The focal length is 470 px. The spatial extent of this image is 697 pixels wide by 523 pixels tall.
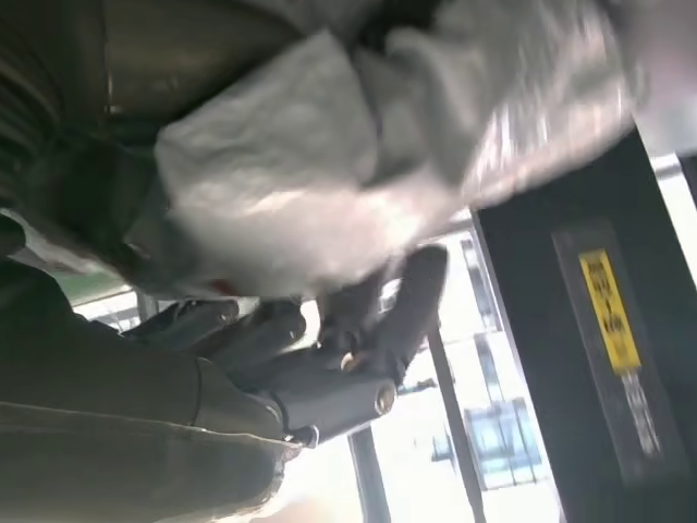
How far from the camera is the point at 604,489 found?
0.360 meters

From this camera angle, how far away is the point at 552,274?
0.388 meters

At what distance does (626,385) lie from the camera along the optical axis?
36.7cm

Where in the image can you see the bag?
(325, 185)

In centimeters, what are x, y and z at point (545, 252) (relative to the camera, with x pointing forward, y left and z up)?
(39.1, -16.4, 0.8)

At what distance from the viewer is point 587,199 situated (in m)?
0.390

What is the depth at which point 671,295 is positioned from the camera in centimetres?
36.9

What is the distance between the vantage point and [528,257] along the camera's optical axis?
39.3 cm

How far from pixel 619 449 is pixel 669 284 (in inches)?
5.35

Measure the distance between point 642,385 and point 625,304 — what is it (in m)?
0.064

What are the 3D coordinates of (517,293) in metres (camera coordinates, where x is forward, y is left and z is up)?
(0.391, -0.141, -0.027)

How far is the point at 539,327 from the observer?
0.385 metres

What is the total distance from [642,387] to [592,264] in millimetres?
103

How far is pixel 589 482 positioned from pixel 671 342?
0.127 m

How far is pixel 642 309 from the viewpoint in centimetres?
37.1
